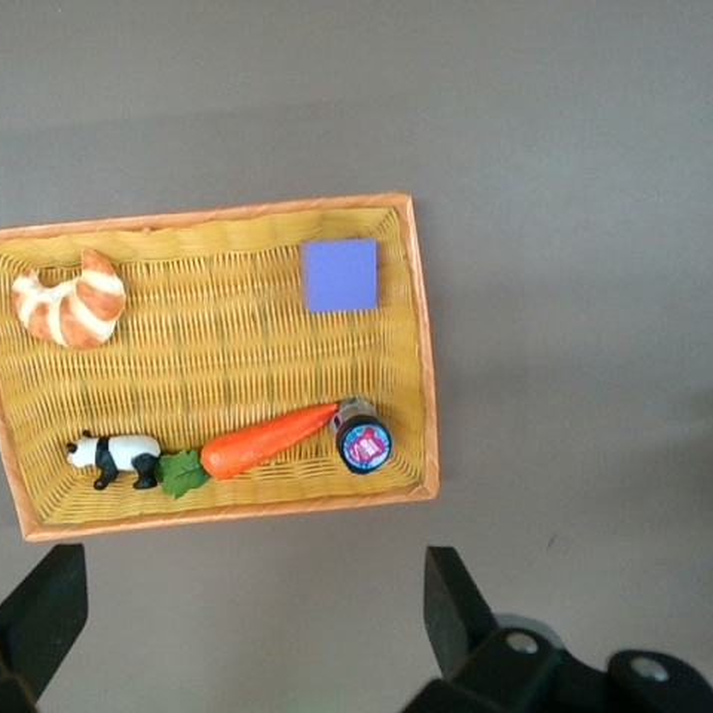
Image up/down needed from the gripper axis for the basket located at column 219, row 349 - Up
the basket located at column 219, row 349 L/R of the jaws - Left
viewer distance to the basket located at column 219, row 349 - 0.576 meters
